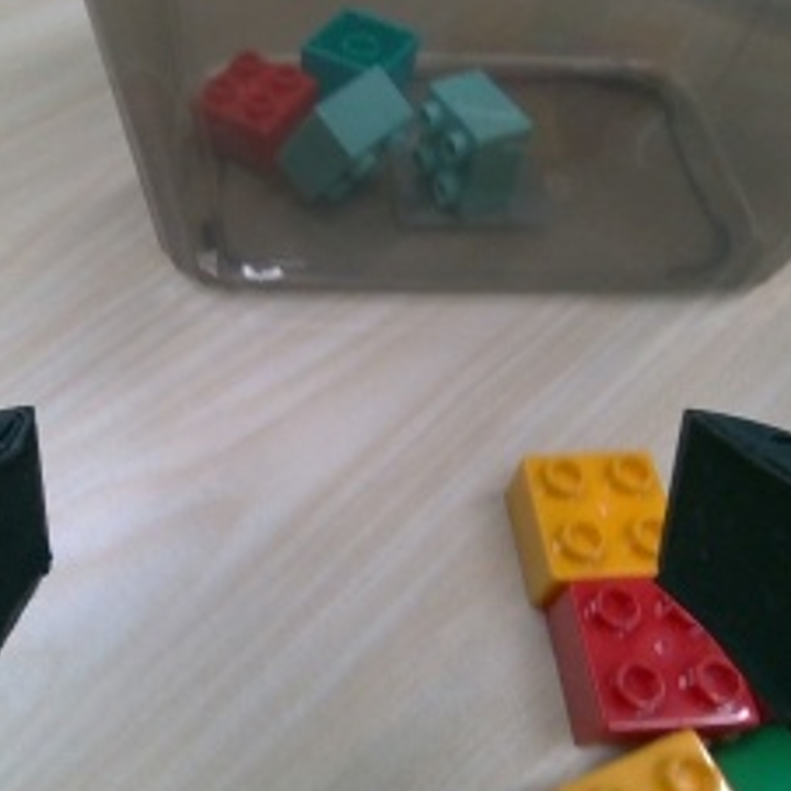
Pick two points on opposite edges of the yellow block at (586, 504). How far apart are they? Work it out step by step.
Physical span ≈ 2.8 cm
Opposite edges: (575, 457), (603, 576)
Span in the image = √((603 - 575)² + (576 - 457)²) = 122 px
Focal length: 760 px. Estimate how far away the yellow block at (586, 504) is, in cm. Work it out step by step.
Distance from the camera = focal length · physical span / span in the image = 760 · 2.8 / 122 = 17.4 cm
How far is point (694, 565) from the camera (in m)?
0.090
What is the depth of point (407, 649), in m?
0.179
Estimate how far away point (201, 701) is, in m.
0.172
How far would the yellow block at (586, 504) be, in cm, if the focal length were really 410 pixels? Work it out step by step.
Distance from the camera = focal length · physical span / span in the image = 410 · 2.8 / 122 = 9.4 cm
